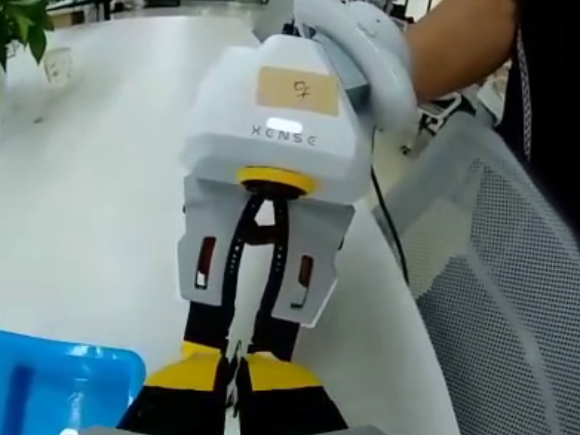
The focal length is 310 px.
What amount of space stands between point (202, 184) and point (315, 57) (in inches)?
3.22

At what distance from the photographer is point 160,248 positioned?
10.41 inches

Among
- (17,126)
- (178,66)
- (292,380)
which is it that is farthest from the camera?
(178,66)

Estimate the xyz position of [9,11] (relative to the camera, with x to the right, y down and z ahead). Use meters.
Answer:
(-0.374, -0.301, 0.231)

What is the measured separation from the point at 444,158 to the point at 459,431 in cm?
26.3

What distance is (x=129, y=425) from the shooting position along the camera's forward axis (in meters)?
0.055

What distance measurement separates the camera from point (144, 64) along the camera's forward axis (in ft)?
2.056

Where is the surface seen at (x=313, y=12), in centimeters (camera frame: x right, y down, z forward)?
(1.2, -7.2, 9.5)

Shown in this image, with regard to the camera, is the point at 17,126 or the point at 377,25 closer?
the point at 377,25

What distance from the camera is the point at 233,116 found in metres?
0.087

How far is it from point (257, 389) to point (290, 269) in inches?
3.05

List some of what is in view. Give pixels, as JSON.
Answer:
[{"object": "tweezers", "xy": [232, 379]}]

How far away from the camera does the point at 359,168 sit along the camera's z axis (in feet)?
0.322

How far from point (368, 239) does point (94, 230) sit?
280 millimetres

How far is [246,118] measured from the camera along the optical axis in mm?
87

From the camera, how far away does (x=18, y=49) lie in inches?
29.27

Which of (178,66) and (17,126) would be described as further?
(178,66)

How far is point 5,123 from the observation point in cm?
36.2
